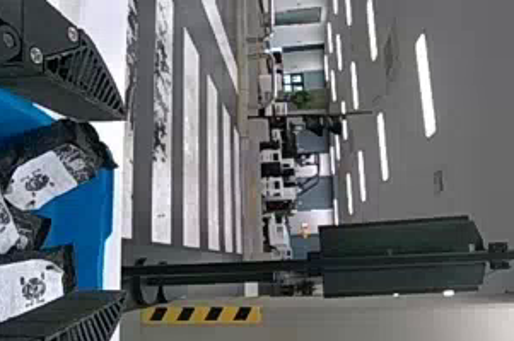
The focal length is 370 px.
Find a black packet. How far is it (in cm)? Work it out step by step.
Pixel: (52, 159)
Endpoints: (33, 130), (67, 191)
Span in pixels = sqrt((67 - 33)**2 + (191 - 130)**2) = 70 px
Physical span ~ 7.3 cm
Distance from the camera = focal length * physical span / span in pixels = 370 * 7.3 / 70 = 38.6 cm
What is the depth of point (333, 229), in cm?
176.9
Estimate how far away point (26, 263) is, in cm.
35.6
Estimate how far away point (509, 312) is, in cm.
215.2
